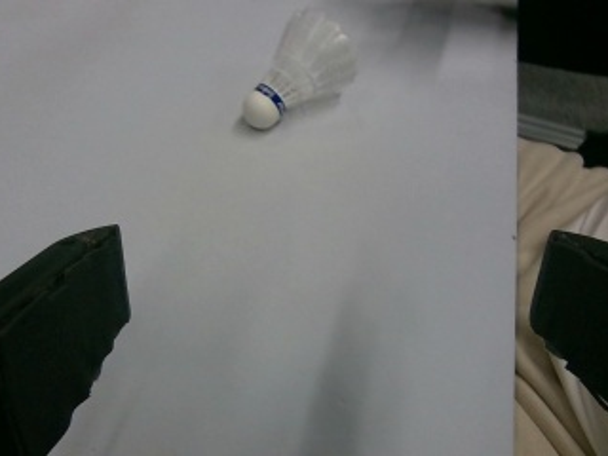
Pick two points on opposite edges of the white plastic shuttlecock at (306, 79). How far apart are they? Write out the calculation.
Physical span ≈ 4.8 cm
Edges: (274, 62), (332, 94)
Apparent span = sqrt((332 - 274)^2 + (94 - 62)^2) = 66 px
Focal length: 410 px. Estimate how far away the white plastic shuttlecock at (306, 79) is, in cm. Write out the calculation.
Distance from the camera = focal length * physical span / apparent span = 410 * 4.8 / 66 = 29.8 cm
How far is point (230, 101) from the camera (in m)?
0.31
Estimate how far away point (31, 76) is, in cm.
31.3
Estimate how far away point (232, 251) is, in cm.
22.7
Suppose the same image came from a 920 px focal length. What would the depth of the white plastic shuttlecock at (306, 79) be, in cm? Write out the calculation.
Distance from the camera = focal length * physical span / apparent span = 920 * 4.8 / 66 = 66.9 cm
